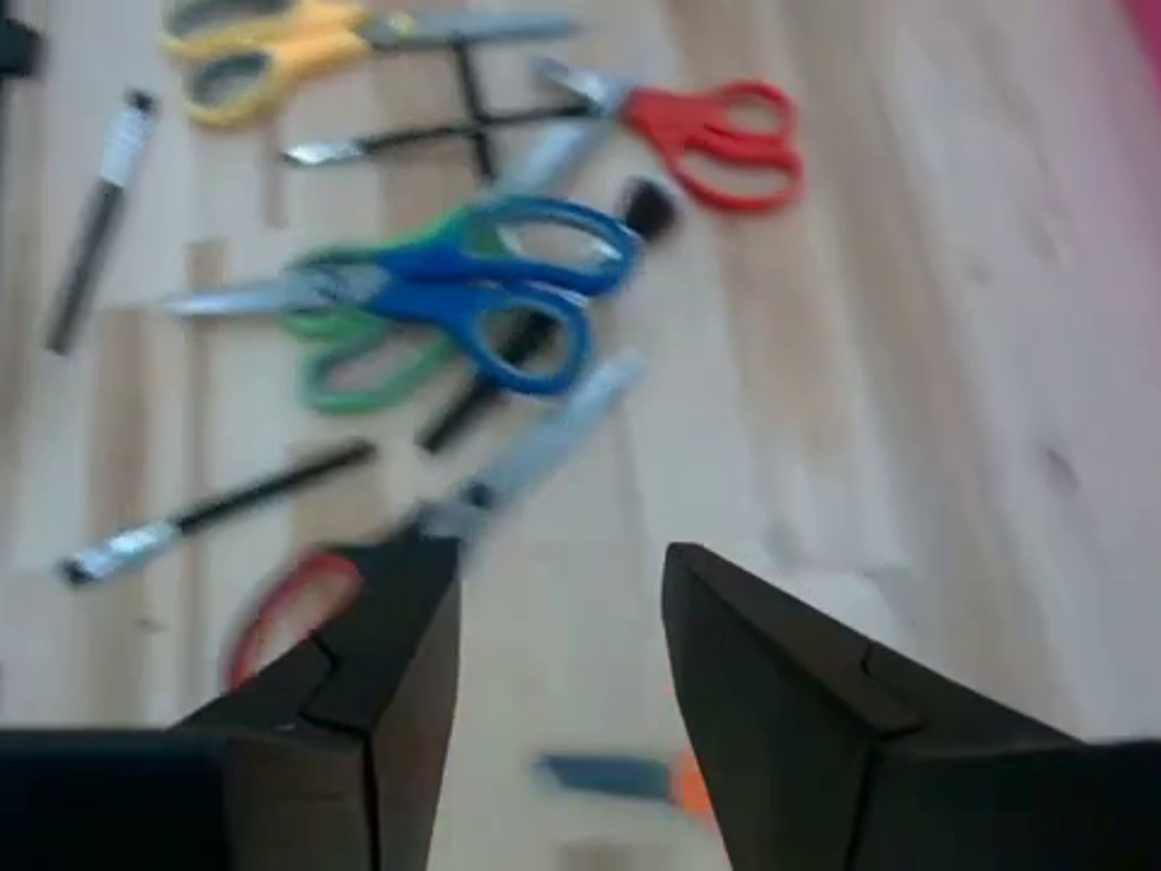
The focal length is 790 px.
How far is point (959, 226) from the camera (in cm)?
30.0
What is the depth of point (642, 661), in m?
0.273
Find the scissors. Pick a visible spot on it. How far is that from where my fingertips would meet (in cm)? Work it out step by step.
Where the fingertips would meet: at (567, 574), depth ~ 10.9 cm
Scissors: at (332, 577), depth ~ 29.4 cm
Ahead = object depth - fingertip depth = 29.4 - 10.9 = 18.5 cm
Right of the fingertips ~ -7.0 cm
Down from the fingertips ~ 3.3 cm
Distance = sqrt(ahead**2 + right**2 + down**2) = sqrt(18.5**2 + (-7.0)**2 + 3.3**2) = 20.1 cm
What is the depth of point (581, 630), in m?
0.279
